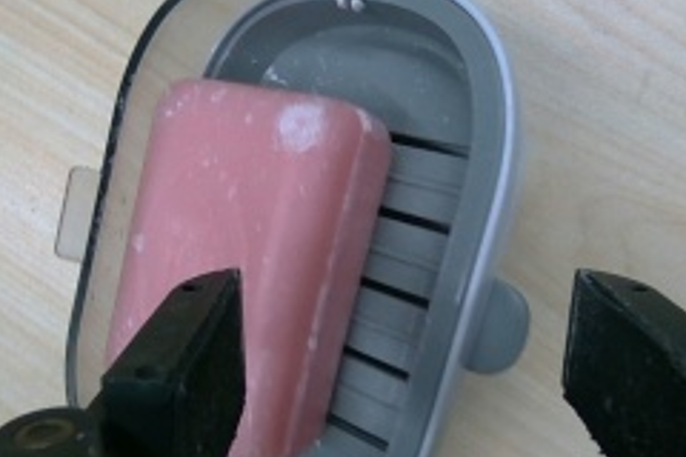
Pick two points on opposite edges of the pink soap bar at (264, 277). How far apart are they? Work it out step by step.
Actual size ≈ 6.1 cm
Opposite edges: (129, 244), (354, 300)
Size in pixels = √((354 - 129)² + (300 - 244)²) = 232 px
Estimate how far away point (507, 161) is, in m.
0.14
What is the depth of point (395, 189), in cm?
16.6
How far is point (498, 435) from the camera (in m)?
0.18
